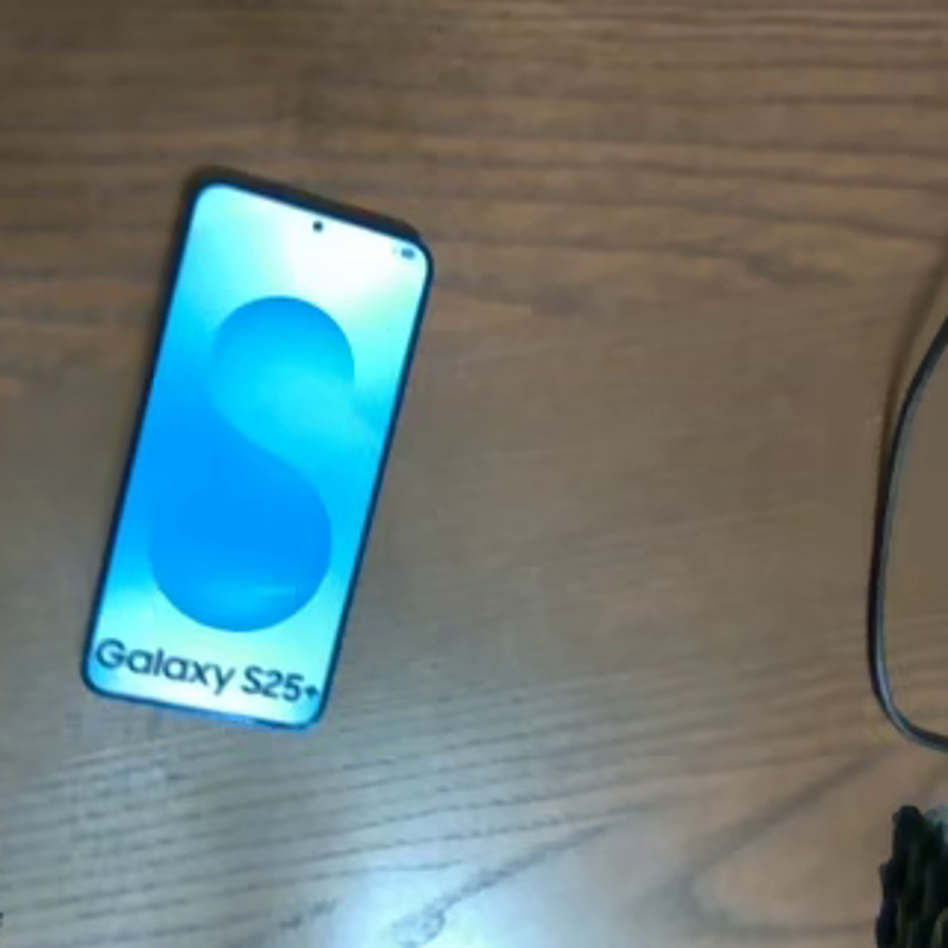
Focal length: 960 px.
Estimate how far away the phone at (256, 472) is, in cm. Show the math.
True size ≈ 15.9 cm
Edge pixels: (203, 710), (318, 200)
Size in pixels = √((318 - 203)² + (710 - 200)²) = 523 px
Distance from the camera = focal length · true size / size in pixels = 960 · 15.9 / 523 = 29.2 cm
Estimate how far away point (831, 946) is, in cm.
37.6
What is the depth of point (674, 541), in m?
0.340
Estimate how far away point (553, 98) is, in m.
0.311
